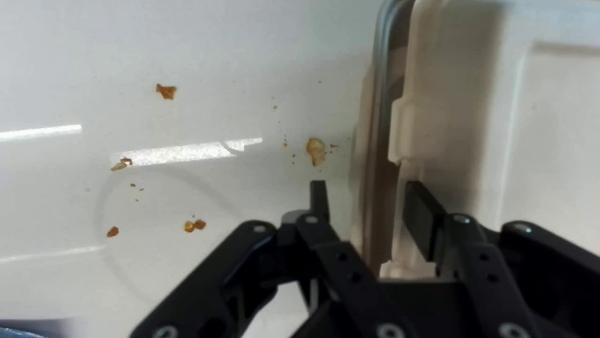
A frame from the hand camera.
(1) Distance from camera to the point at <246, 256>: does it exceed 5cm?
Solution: yes
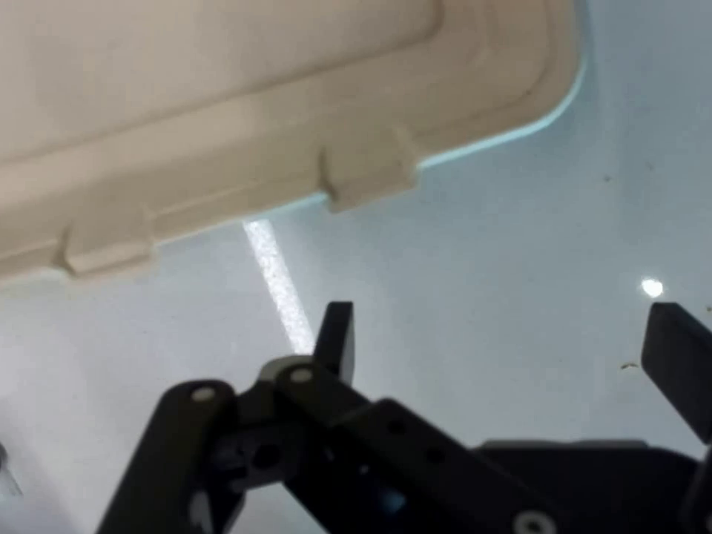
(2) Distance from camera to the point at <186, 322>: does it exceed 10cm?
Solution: yes
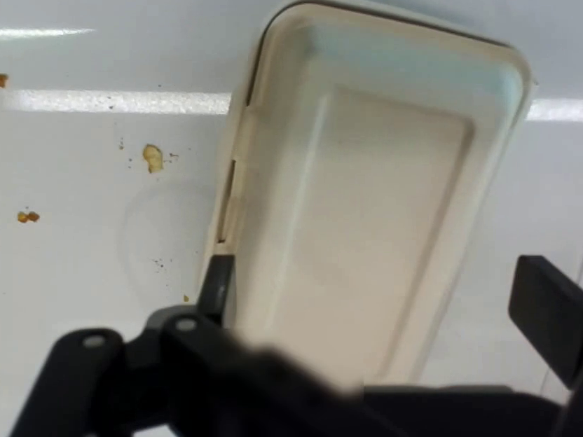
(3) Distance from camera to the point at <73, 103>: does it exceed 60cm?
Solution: no
